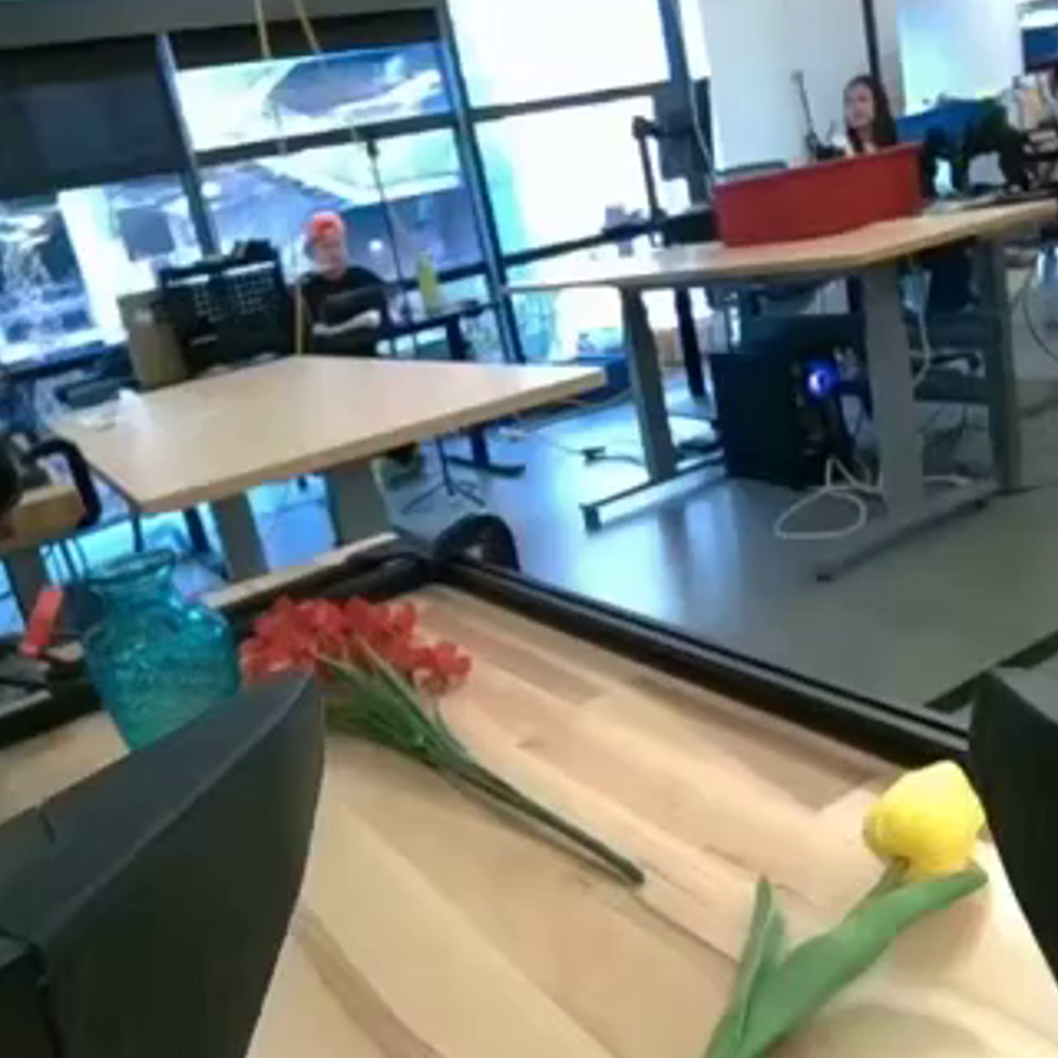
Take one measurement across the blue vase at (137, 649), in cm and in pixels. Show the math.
Actual size ≈ 6.9 cm
Edges: (89, 674), (214, 612)
Apparent size = √((214 − 89)² + (674 − 612)²) = 140 px
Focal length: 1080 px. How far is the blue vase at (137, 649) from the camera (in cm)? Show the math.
Distance from the camera = focal length × actual size ÷ apparent size = 1080 × 6.9 ÷ 140 = 53.2 cm
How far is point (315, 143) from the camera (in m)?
5.057
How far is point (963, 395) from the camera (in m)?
3.266
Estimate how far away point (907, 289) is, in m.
3.259
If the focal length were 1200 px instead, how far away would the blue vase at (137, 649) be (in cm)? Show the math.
Distance from the camera = focal length × actual size ÷ apparent size = 1200 × 6.9 ÷ 140 = 59.1 cm
